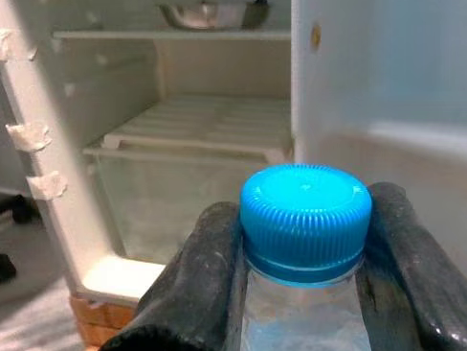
In three-dimensional space, how far apart are the metal bowl and the blue cap? Measure in inches. Digits only.
Answer:
18.0
Edge to edge, how wide is the blue cap? Measure in inches. Digits only.
Answer:
1.1
Is it the metal bowl or the blue cap that's farther from the camera?
Answer:
metal bowl
